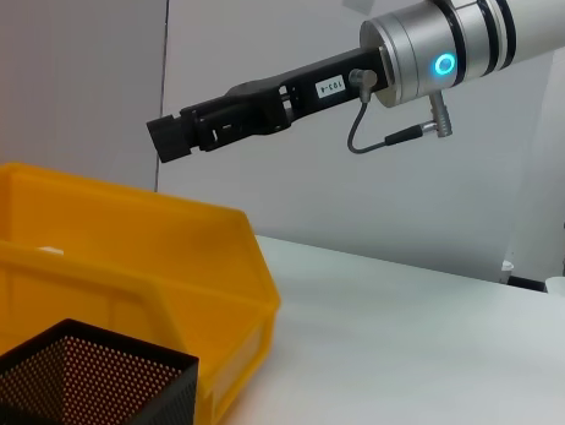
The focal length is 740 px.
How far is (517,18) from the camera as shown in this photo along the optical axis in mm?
452

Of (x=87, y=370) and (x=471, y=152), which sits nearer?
(x=87, y=370)

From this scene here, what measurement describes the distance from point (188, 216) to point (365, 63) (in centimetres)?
16.0

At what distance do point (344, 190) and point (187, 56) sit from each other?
0.218 metres

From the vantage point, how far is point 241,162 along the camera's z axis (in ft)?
2.699

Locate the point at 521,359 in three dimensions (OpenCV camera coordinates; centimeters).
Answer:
(19.9, 12.3, 61.3)

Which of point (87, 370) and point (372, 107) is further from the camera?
point (372, 107)

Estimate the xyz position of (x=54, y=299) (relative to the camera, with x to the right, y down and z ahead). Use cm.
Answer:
(-12.5, 4.8, 41.4)

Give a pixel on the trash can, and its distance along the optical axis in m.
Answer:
[109, 266], 0.397 m

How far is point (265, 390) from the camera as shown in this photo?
0.522 metres

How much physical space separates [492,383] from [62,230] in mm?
342

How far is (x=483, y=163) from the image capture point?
77.9 centimetres

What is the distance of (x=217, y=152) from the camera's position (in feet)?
2.700

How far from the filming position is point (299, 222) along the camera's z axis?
2.726ft

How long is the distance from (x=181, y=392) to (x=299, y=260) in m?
0.457

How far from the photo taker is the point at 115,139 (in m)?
0.733

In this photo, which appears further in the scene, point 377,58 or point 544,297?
point 544,297

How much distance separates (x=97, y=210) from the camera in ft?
1.762
